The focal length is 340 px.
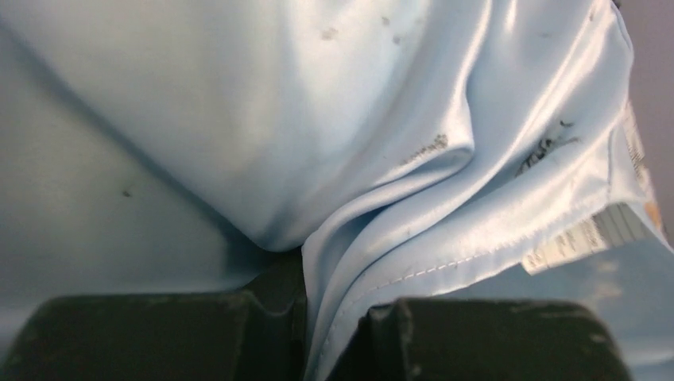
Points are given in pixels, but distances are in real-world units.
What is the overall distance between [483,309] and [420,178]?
0.221ft

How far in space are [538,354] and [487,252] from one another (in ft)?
0.23

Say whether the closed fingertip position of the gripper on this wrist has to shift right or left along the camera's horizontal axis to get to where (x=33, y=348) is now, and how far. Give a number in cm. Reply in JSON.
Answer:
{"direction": "left", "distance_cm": 2.5}

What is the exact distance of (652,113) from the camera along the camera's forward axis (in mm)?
435

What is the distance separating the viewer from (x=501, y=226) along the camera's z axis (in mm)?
97

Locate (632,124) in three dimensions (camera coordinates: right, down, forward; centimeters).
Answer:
(36.1, -8.6, 41.5)

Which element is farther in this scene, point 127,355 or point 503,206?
point 503,206

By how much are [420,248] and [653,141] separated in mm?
521

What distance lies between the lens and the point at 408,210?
0.306 feet

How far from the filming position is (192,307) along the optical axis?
0.106 ft

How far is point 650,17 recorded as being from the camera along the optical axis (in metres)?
0.42

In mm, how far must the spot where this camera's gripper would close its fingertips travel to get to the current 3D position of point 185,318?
119

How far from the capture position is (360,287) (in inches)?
3.29

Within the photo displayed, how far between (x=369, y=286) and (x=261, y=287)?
26 mm

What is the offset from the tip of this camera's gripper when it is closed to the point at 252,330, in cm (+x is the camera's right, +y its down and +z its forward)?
(-0.6, -0.6, -11.7)

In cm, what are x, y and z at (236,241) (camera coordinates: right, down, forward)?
(-4.2, 1.9, 14.0)

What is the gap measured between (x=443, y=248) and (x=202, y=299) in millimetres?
71

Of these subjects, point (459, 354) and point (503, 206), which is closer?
point (459, 354)

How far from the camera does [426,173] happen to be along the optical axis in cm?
9.8

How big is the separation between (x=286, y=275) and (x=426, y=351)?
6.5cm

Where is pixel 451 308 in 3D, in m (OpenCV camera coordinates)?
(0.011, 0.011, 0.032)

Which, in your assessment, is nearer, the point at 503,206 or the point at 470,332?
the point at 470,332

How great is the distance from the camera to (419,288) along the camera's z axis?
0.09m

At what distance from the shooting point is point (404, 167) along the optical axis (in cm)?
9.5
